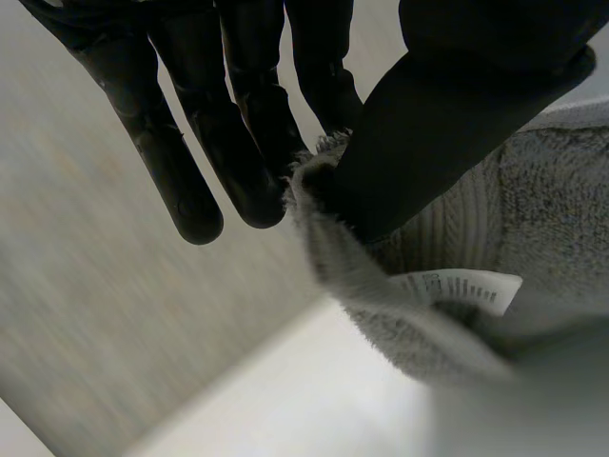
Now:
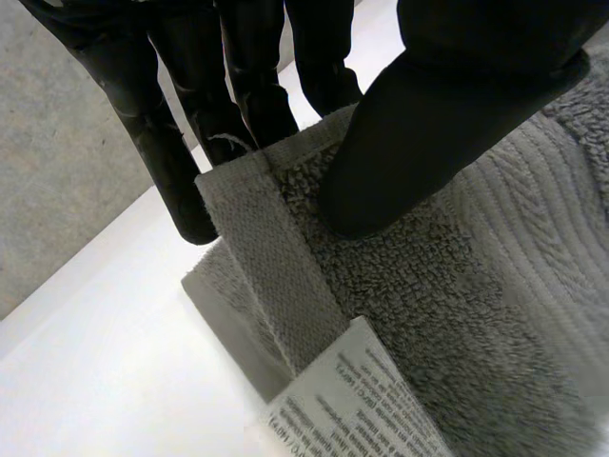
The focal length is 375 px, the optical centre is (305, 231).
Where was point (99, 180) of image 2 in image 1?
[225, 333]
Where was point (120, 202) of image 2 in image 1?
[239, 354]
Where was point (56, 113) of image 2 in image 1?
[203, 274]
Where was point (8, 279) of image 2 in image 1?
[134, 417]
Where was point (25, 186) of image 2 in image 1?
[166, 334]
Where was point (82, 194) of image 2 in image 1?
[209, 345]
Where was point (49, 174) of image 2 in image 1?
[187, 325]
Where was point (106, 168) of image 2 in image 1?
[233, 322]
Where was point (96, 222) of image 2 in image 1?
[216, 371]
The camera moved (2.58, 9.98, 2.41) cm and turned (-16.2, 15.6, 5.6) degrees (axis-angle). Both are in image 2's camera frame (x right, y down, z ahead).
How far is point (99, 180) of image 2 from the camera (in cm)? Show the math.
In image 1: (225, 333)
Lens distortion: small
With the camera's turn undone = (225, 333) rotated by (16.2, -15.6, -5.6) degrees = (120, 241)
Disparity in y = 241 - 180 = 61 px
Pixels from centre = 241 - 231 = 10 px
Depth = (focal length * move down - pixels from centre * move ahead) / disparity = (375 * 9.98 - 10 * 2.41) / 61 = (3742.5 - 24.1) / 61 = 3718.4 / 61 = 61.0 cm
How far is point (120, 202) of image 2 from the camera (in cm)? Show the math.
In image 1: (239, 354)
Lens distortion: small
With the camera's turn undone = (239, 354) rotated by (16.2, -15.6, -5.6) degrees = (140, 260)
Disparity in y = 260 - 202 = 58 px
Pixels from centre = 260 - 231 = 29 px
Depth = (focal length * move down - pixels from centre * move ahead) / disparity = (375 * 9.98 - 29 * 2.41) / 58 = (3742.5 - 69.89) / 58 = 3672.61 / 58 = 63.3 cm
